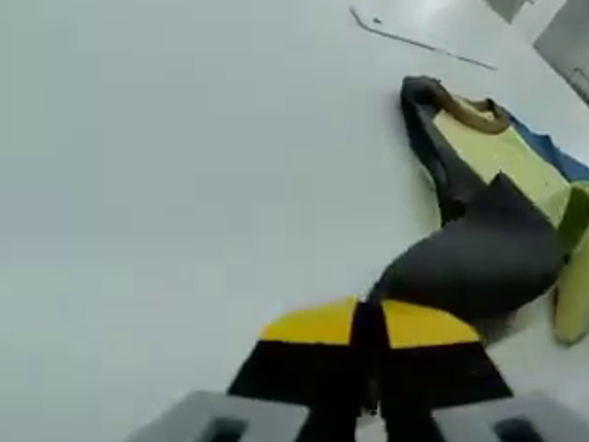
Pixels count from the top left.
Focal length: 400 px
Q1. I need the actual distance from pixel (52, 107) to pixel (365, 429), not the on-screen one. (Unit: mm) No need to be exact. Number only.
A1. 234

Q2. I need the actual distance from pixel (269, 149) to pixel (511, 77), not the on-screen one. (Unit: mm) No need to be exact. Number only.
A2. 563

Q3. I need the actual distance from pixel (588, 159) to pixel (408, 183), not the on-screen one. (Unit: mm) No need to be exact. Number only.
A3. 455

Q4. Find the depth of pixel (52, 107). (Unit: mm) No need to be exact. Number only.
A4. 198

